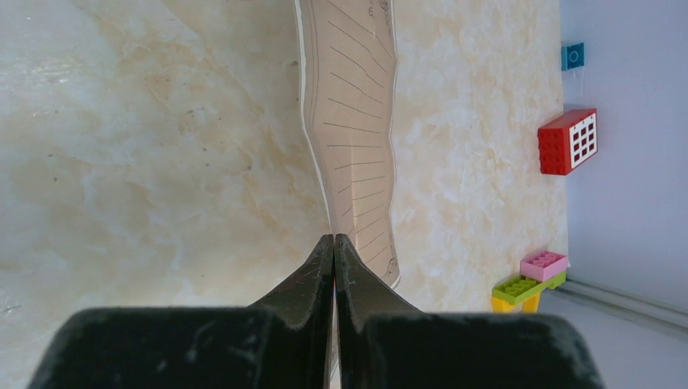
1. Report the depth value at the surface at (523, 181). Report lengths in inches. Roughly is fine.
18 inches.
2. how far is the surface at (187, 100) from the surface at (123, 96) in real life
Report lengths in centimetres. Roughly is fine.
3 centimetres.
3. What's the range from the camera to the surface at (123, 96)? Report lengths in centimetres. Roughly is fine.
20 centimetres.
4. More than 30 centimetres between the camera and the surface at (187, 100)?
No.
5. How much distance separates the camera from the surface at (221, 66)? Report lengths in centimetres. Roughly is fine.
23 centimetres.
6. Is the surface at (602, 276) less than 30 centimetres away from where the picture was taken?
No.
